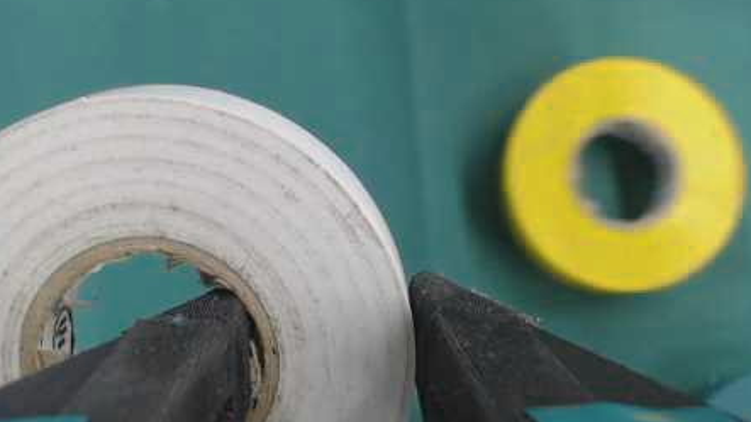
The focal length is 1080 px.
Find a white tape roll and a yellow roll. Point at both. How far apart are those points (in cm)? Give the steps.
White tape roll: pixel (197, 175), depth: about 13.9 cm
Yellow roll: pixel (643, 102), depth: about 34.6 cm
Difference across the image: about 12.6 cm
Depth difference = 34.6 - 13.9 = 20.7 cm
Straight-line distance = sqrt(difference across the image^2 + depth difference^2) = sqrt(12.6^2 + 20.7^2) = 24.2 cm
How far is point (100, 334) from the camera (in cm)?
35.4
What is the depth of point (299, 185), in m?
0.140
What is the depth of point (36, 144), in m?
0.138
